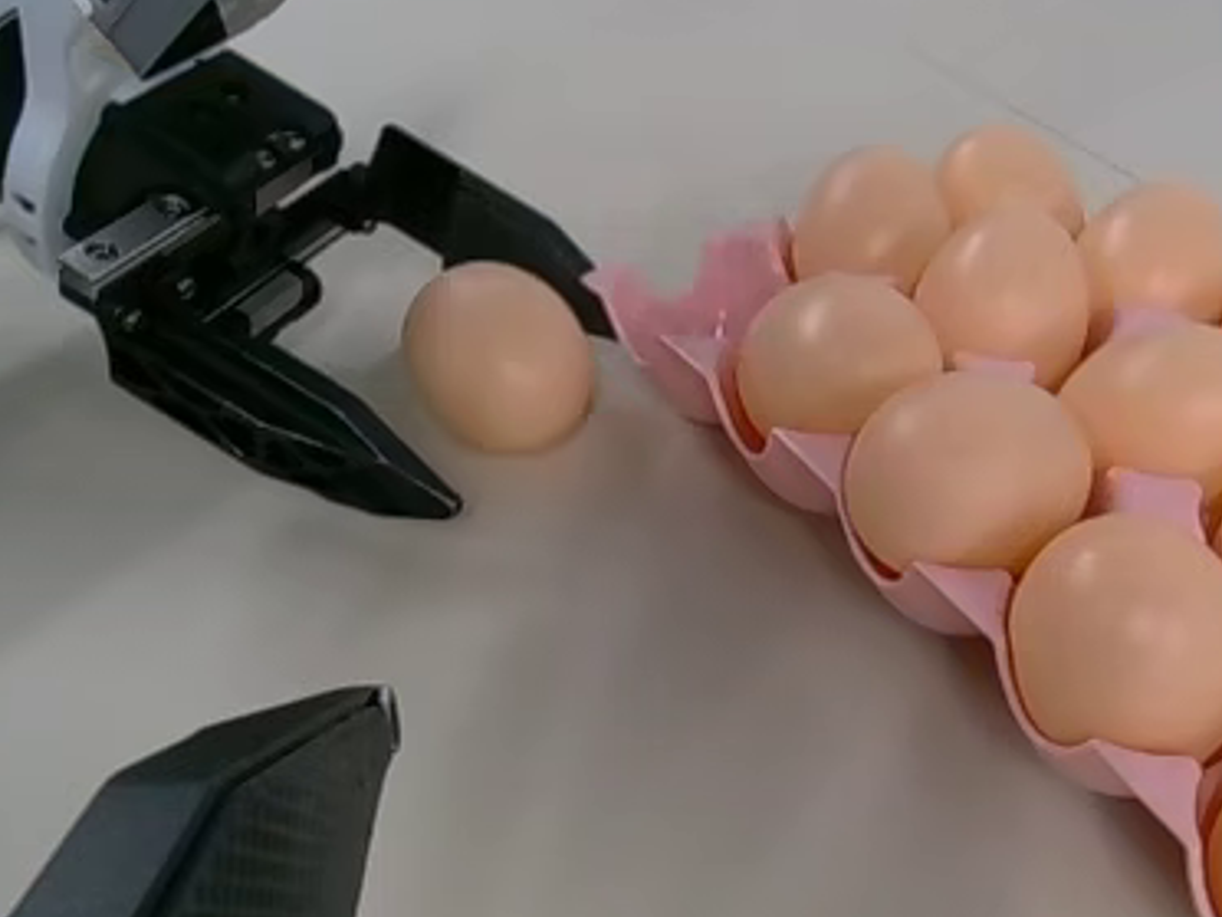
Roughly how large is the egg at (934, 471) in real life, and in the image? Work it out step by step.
True span ~ 4.8 cm
Edges: (845, 471), (1092, 471)
Span in the image = 1092 - 845 = 247 px
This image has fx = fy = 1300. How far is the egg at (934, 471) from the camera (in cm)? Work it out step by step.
Distance from the camera = focal length * true span / span in the image = 1300 * 4.8 / 247 = 25.3 cm
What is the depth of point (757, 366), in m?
0.282
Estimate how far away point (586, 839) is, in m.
0.244
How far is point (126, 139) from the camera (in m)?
0.267
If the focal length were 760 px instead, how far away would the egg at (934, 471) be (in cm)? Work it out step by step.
Distance from the camera = focal length * true span / span in the image = 760 * 4.8 / 247 = 14.8 cm
